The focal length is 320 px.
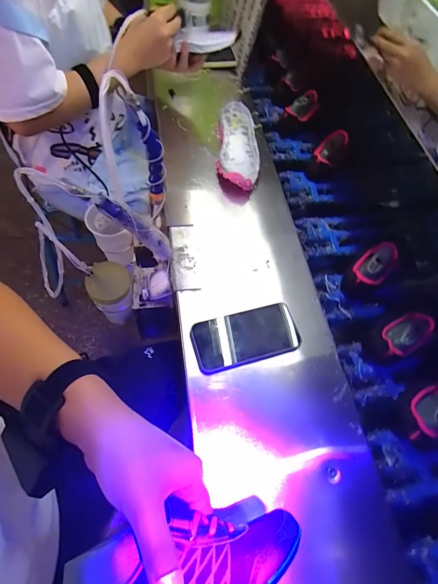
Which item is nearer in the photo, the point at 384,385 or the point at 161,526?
the point at 161,526

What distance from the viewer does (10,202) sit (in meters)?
1.40

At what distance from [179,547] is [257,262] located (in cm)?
43.2

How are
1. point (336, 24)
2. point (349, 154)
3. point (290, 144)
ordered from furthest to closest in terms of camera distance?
point (336, 24) → point (349, 154) → point (290, 144)

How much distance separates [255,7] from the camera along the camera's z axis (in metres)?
0.77

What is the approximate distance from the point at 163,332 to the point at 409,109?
35.20 inches

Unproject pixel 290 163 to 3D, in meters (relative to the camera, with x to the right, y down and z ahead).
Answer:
(0.178, -0.318, 0.797)

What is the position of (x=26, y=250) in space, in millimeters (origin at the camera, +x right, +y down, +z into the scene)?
(-889, -191, 1488)

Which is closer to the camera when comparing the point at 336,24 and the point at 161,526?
the point at 161,526

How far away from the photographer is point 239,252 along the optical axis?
1.919ft

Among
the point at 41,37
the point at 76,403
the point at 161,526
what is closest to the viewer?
the point at 161,526

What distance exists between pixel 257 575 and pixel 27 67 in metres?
0.72

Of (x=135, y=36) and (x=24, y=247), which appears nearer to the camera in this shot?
(x=135, y=36)

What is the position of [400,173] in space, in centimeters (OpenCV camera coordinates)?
(52.6, -34.5, 93.5)

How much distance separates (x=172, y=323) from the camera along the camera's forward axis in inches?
27.48

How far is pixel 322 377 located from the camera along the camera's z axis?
1.689 feet

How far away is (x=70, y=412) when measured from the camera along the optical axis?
0.27 metres

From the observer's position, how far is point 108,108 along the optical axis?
72.8 centimetres

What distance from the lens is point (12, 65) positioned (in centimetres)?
51.7

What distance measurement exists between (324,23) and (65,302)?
1408 millimetres

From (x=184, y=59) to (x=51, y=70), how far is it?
29.3 centimetres

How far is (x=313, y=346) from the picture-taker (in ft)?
1.76

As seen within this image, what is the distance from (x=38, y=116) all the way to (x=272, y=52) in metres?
0.68
